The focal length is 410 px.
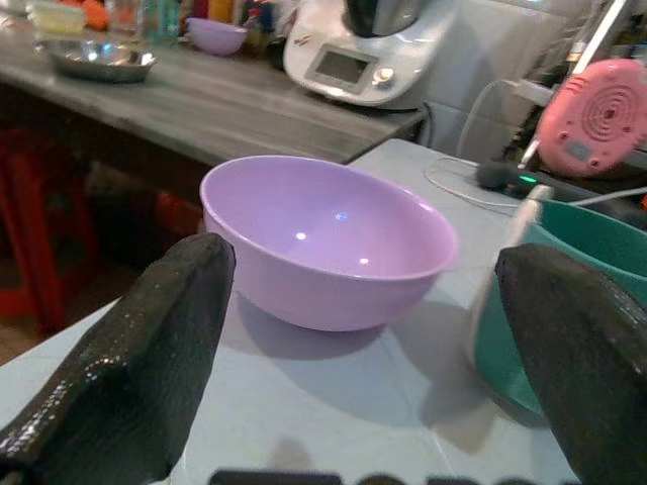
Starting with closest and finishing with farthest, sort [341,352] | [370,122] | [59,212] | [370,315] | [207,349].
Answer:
[207,349]
[370,315]
[341,352]
[370,122]
[59,212]

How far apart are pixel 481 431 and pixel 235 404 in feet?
0.387

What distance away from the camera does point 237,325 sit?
222 millimetres

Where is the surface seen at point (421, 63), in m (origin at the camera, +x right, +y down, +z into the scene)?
(0.174, -0.309, 0.734)

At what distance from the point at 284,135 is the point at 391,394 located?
402mm

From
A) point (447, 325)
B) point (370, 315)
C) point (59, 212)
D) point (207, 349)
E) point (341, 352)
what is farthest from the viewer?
point (59, 212)

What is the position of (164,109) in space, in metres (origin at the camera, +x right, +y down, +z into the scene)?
(-0.205, -0.161, 0.525)

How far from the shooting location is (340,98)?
76.0 cm

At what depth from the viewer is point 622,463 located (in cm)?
6.2

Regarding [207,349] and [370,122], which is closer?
[207,349]

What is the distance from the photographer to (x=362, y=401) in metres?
0.197

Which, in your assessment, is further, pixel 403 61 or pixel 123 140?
pixel 403 61

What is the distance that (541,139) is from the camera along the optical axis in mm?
557

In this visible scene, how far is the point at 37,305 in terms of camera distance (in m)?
1.005

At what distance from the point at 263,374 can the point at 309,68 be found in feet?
2.318

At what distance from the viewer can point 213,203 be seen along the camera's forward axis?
0.222m

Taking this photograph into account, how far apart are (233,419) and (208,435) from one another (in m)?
0.012

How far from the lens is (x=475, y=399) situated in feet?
0.701

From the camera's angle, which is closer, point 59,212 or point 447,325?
point 447,325

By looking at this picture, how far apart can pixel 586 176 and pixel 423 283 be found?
1.651ft

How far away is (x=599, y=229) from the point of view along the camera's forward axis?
220 millimetres

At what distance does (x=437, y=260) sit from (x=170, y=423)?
0.585 feet

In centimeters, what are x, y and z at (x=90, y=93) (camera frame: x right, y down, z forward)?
(-29.6, -18.0, 51.9)
